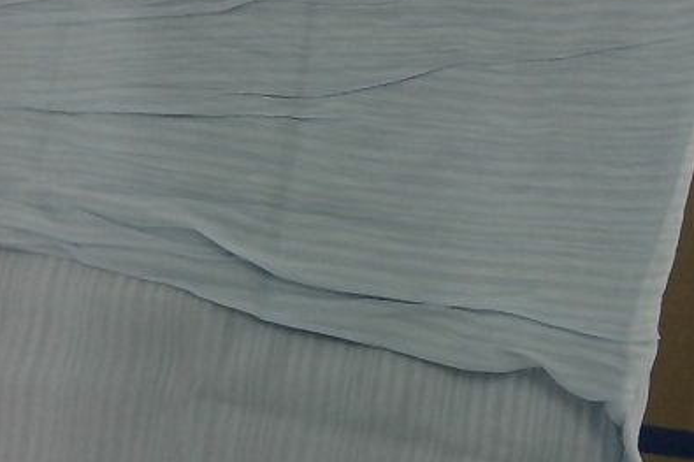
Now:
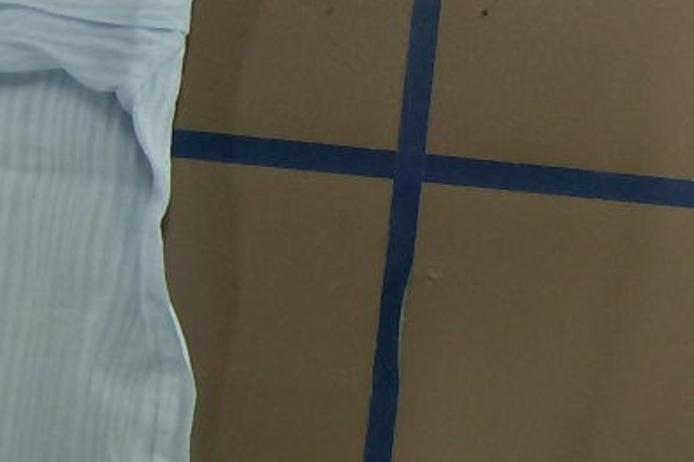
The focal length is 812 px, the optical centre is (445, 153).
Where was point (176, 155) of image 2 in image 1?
[641, 451]
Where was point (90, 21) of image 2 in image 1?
[573, 329]
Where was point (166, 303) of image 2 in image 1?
out of view
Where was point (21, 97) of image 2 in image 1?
[495, 391]
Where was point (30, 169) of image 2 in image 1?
[502, 461]
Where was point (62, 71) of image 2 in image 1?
[539, 370]
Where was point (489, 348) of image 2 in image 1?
out of view
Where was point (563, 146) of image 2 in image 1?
out of view
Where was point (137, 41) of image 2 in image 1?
[629, 356]
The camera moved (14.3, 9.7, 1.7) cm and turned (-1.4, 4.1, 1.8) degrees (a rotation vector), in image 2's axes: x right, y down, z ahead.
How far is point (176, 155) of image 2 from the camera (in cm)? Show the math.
Match in image 1: (641, 451)
Lens distortion: small
Without the rotation = (641, 451) rotated by (1.4, -4.1, -1.8) degrees = (588, 419)
Shift in x = 588 - 176 = 412 px
Pixels from centre = 588 - 445 = 143 px
Depth = (focal length * move right - pixels from centre * move ahead) / shift = (812 * 14.3 - 143 * 1.7) / 412 = (11611.6 - 243.1) / 412 = 11368.5 / 412 = 27.6 cm
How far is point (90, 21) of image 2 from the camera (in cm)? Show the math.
Match in image 1: (573, 329)
Lens distortion: small
Without the rotation = (573, 329) rotated by (1.4, -4.1, -1.8) degrees = (519, 304)
Shift in x = 519 - 90 = 429 px
Pixels from centre = 519 - 445 = 74 px
Depth = (focal length * move right - pixels from centre * move ahead) / shift = (812 * 14.3 - 74 * 1.7) / 429 = (11611.6 - 125.8) / 429 = 11485.8 / 429 = 26.8 cm
